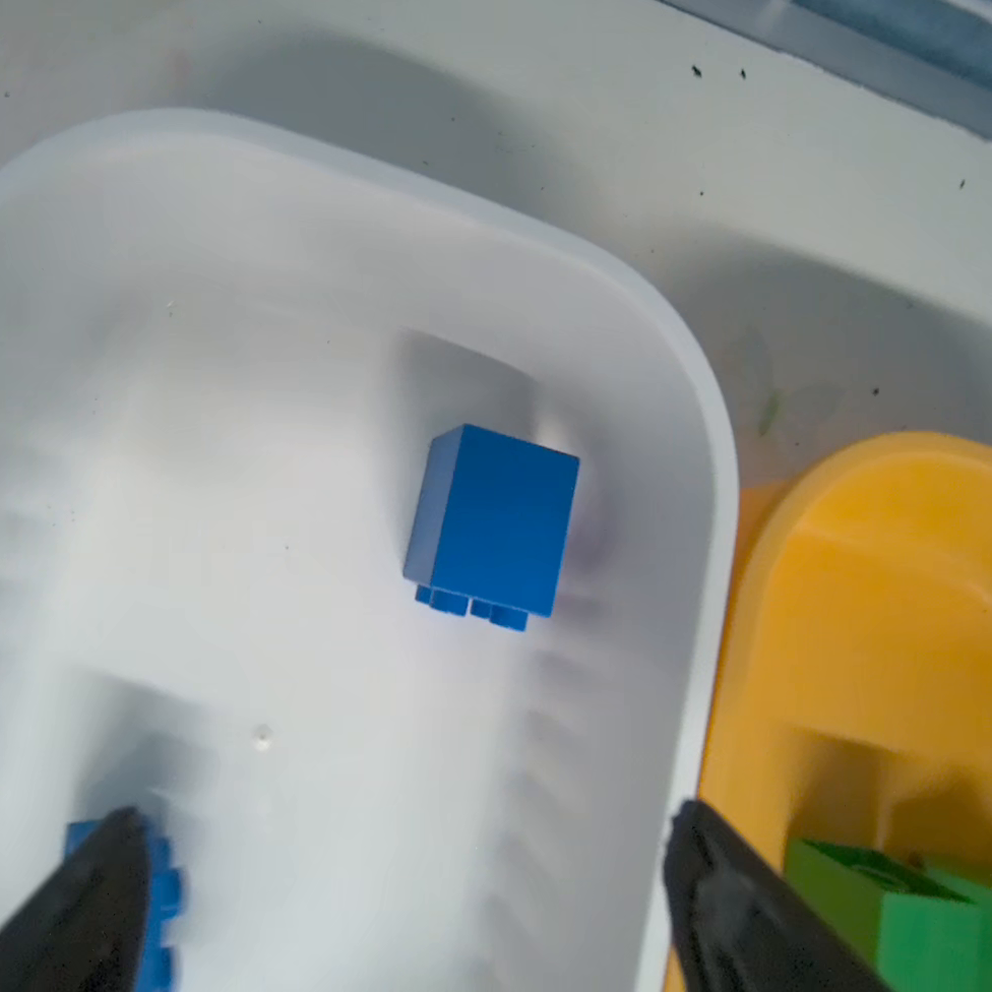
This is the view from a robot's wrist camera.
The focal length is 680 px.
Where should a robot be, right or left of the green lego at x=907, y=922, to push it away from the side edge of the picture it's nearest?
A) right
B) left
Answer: A
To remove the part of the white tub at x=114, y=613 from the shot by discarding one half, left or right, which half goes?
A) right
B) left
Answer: B
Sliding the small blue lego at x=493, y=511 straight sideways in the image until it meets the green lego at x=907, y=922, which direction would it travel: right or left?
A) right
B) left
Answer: A
